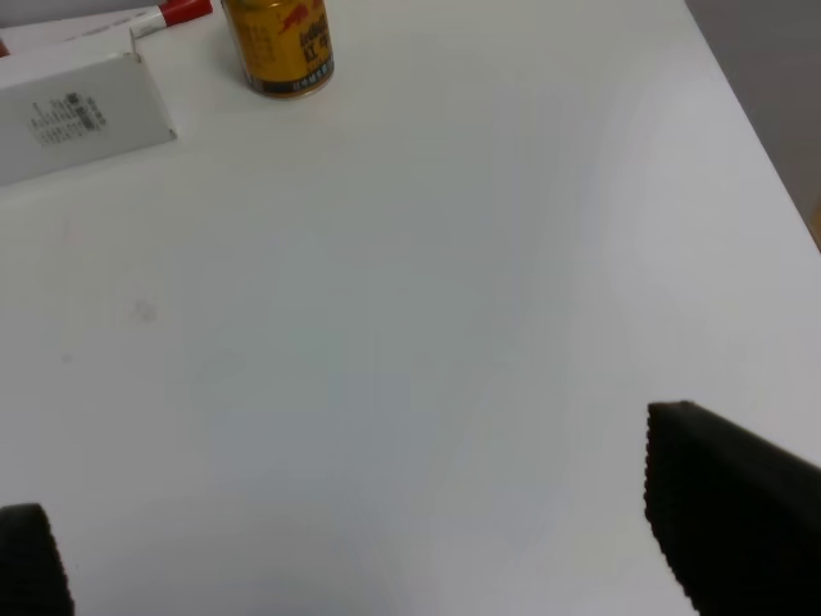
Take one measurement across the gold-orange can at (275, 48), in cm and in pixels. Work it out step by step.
Real size ≈ 6.6 cm
Endpoints: (237, 48), (331, 48)
Size in the image = 331 - 237 = 94 px
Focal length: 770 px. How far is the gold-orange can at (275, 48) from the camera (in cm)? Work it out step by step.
Depth = focal length · real size / size in the image = 770 · 6.6 / 94 = 54.1 cm
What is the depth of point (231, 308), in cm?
44.8
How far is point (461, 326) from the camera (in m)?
0.428
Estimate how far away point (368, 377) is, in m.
0.412
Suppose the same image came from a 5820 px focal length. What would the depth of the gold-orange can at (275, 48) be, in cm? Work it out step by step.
Depth = focal length · real size / size in the image = 5820 · 6.6 / 94 = 408.6 cm
